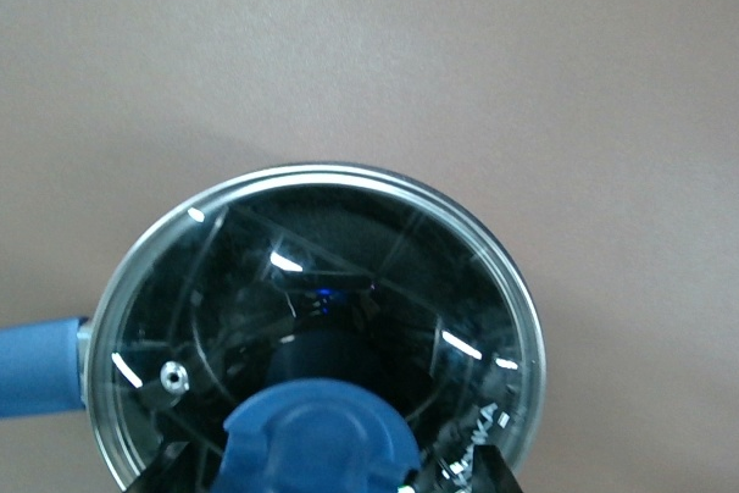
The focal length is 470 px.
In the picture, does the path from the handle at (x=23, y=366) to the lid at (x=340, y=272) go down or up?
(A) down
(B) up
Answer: (B)
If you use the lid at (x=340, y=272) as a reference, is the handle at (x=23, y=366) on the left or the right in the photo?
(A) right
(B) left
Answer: (B)
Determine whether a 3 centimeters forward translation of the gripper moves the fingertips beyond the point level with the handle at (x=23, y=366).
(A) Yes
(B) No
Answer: (A)
